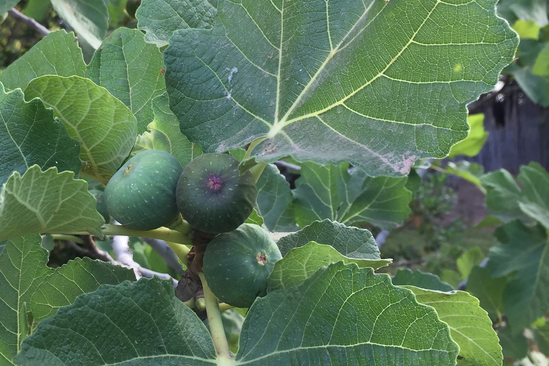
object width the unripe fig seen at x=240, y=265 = 4.6cm.
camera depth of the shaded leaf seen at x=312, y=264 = 33.8cm.
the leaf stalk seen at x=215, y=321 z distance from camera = 34.3cm.
